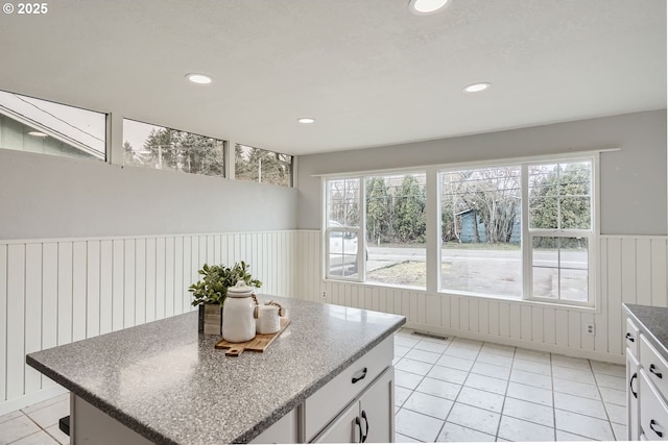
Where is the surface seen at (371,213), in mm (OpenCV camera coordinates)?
(514, -130, 4660)

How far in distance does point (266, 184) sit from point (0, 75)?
2.80 meters

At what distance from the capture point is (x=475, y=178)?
3.92 metres

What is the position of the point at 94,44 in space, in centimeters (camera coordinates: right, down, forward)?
(-131, -97, 183)

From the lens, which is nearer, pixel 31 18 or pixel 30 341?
pixel 31 18

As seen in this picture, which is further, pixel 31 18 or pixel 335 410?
pixel 31 18

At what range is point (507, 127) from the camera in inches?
141

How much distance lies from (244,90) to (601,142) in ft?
11.0

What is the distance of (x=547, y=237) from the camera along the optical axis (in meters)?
3.52

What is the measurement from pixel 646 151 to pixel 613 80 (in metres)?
1.17

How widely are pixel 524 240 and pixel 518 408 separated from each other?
1801 mm

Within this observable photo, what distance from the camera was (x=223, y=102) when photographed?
2.80 metres

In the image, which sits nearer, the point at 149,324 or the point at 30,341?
the point at 149,324

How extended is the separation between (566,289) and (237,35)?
3.75 meters

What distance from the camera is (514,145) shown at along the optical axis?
143 inches

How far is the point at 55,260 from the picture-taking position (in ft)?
8.66

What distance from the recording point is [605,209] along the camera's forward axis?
127 inches

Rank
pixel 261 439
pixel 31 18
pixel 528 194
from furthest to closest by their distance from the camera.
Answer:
pixel 528 194 > pixel 31 18 > pixel 261 439

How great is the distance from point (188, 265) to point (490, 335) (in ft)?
11.2

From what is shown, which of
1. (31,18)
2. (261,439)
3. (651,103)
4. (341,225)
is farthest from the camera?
(341,225)

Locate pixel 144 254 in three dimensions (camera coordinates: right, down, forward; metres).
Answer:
(-1.82, 0.31, 3.23)

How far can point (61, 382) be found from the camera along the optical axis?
109 cm

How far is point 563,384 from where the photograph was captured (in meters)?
2.80
